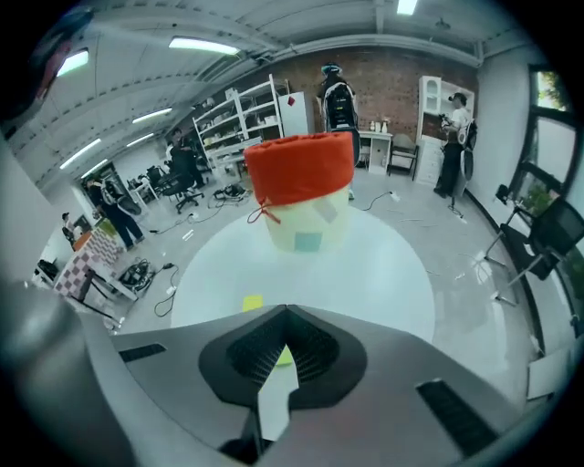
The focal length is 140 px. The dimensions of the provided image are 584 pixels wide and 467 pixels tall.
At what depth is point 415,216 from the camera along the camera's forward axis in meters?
1.180

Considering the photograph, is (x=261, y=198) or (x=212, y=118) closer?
(x=261, y=198)

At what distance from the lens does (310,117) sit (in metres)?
2.155

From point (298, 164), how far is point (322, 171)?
0.099ft

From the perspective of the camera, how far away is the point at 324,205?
19.0 cm

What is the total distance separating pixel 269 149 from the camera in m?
0.142

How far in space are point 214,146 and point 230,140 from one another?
68.9 cm

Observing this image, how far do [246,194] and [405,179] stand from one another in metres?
2.722

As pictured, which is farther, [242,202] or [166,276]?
[242,202]

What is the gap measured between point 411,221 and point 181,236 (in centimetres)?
274.2

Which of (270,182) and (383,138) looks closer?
(270,182)

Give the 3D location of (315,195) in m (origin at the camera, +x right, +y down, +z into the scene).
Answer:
(0.035, -0.054, 0.175)

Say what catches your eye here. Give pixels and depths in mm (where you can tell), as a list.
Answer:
- red-rimmed container (298, 187): 167 mm
- green block (284, 357)
- yellow block (253, 302)

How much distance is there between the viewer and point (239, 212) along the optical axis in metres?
1.741

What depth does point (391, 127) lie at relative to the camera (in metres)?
1.809

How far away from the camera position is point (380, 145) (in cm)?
196.2

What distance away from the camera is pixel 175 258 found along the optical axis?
126.3cm

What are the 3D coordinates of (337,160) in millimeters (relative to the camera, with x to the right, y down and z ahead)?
(60, -94, 150)
